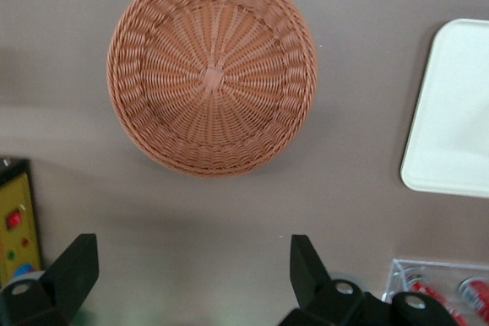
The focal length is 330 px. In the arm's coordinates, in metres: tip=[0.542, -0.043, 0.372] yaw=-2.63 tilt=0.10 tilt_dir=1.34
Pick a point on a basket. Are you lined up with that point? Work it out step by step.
Basket: at (211, 70)
Going straight down, the gripper lands at: (227, 113)
Error right in the image ≈ -0.023 m
Error up in the image ≈ 0.067 m
Image right, in the arm's axes = (cos(yaw), sin(yaw)) = (cos(-2.63), sin(-2.63)) = (-0.872, -0.490)
Image up, in the arm's axes = (-sin(yaw), cos(yaw)) = (0.490, -0.872)
Move = error right * image right + error up * image up = -0.023 * (-0.872, -0.490) + 0.067 * (0.490, -0.872) = (0.053, -0.047) m
Goal = tip + move = (0.542, -0.043) + (0.053, -0.047) = (0.595, -0.090) m
Length of the move = sqrt(0.053^2 + (-0.047)^2) = 0.071 m
Lined up (within 0.02 m)? 0.071 >= 0.02, so no
